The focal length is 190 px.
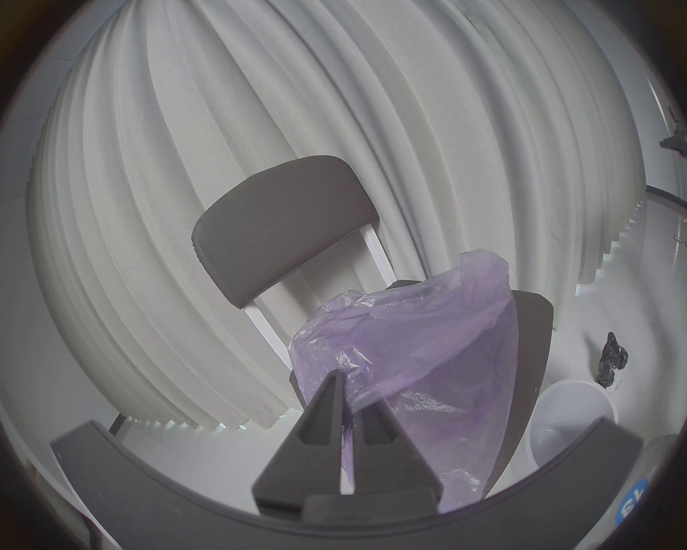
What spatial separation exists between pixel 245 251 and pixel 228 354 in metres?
0.490

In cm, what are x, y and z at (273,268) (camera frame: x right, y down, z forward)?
(-13.3, -1.5, 33.9)

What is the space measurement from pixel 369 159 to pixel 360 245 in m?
0.228

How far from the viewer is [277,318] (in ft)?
1.762

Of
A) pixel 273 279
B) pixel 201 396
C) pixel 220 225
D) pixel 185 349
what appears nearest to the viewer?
pixel 220 225

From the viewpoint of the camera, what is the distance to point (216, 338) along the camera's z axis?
0.555 metres

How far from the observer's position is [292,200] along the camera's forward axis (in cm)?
35.1

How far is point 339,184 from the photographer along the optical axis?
39.4 cm

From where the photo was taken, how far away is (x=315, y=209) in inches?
14.74

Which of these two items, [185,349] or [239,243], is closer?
[239,243]

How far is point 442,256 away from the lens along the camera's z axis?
372 mm

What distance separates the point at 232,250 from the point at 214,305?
9.59 inches

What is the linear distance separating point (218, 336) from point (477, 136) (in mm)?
931

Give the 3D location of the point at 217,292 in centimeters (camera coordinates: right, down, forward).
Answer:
(-34.0, 4.5, 44.2)

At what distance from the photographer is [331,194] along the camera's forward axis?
0.389 m

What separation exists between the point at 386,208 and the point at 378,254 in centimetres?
13.9

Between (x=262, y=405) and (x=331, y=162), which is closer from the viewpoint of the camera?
(x=331, y=162)

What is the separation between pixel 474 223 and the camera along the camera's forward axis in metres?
0.399

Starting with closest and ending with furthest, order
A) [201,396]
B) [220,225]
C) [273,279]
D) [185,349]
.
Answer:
1. [220,225]
2. [273,279]
3. [185,349]
4. [201,396]

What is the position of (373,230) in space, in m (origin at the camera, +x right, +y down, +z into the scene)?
(0.079, -0.117, 0.470)

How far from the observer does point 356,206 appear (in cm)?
41.8

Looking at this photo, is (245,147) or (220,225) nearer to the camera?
(220,225)

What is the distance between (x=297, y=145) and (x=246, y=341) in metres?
0.559
